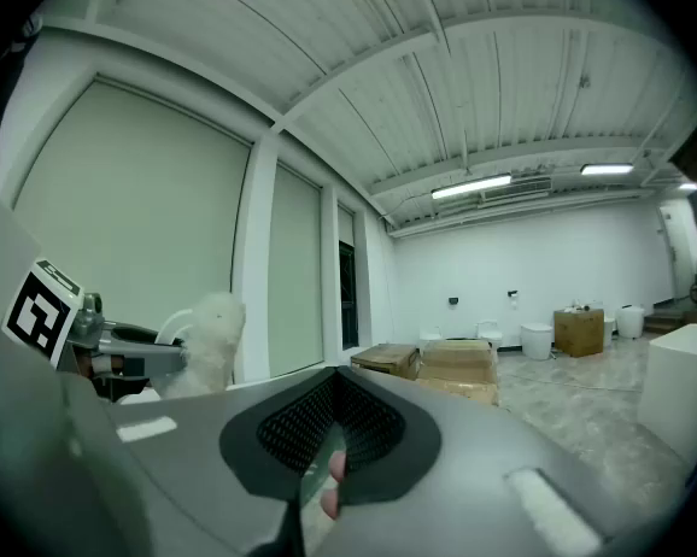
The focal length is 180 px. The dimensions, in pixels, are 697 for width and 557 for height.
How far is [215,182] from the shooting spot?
116.0cm

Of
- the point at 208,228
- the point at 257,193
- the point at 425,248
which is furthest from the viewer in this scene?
the point at 425,248

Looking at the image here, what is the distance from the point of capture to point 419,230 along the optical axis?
3599 mm

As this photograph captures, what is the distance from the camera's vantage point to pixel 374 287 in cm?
283.0

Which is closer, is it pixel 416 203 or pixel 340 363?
pixel 340 363

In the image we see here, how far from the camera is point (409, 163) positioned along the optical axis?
2.29 meters

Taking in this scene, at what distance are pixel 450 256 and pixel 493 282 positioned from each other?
3.191ft

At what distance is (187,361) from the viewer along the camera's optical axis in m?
0.13

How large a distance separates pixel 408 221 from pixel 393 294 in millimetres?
1789

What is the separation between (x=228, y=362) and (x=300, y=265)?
174.0cm

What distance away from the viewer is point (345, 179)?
248.2cm

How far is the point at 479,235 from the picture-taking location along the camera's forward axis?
3.17 m

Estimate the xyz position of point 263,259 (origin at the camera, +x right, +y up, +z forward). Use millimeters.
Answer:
(-635, 144, 1289)

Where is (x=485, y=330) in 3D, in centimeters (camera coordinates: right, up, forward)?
(237.4, -88.2, 271.0)

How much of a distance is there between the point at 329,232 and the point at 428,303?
8.304 feet

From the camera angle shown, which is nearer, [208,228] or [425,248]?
[208,228]

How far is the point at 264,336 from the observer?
119.3 centimetres

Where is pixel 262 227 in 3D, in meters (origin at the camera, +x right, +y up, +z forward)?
(-0.665, 0.403, 1.314)

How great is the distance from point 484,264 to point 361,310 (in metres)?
2.53

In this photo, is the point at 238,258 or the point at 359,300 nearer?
the point at 238,258

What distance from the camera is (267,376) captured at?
1.14 m

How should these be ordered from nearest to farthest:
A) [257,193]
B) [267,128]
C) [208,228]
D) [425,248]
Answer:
[208,228], [257,193], [267,128], [425,248]

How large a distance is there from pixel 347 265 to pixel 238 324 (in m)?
2.71
